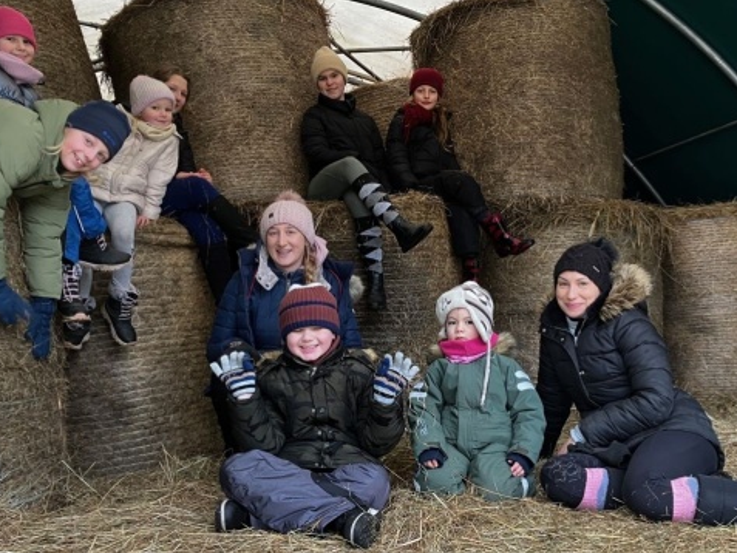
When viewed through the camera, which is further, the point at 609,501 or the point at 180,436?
the point at 180,436

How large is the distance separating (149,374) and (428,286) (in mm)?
1425

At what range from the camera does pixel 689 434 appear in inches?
108

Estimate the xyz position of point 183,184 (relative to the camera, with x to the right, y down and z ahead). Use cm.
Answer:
(-82, -41, 389)

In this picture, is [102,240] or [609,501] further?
[102,240]

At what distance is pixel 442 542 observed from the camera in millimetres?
2396

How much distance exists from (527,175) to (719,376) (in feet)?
5.61

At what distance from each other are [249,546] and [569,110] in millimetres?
3574

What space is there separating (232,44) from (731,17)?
3.12 meters

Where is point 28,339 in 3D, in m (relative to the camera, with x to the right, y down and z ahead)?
(-1.08, 0.20, 2.81)

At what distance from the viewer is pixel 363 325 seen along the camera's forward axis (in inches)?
168

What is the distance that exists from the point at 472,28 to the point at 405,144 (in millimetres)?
903

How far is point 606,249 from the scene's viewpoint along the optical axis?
10.4 ft

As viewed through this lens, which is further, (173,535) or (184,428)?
(184,428)

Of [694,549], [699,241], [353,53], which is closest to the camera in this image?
[694,549]

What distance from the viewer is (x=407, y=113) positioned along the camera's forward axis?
4.96 m

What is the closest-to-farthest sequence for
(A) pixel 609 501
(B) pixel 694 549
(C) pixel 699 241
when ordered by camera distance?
(B) pixel 694 549, (A) pixel 609 501, (C) pixel 699 241

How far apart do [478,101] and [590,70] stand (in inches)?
29.2

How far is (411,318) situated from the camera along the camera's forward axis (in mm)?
4237

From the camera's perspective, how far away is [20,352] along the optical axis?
2769mm

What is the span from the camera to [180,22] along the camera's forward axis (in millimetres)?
4870

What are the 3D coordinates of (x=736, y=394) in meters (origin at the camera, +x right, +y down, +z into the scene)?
(2.21, 0.71, 5.13)

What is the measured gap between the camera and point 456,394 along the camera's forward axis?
3034 mm
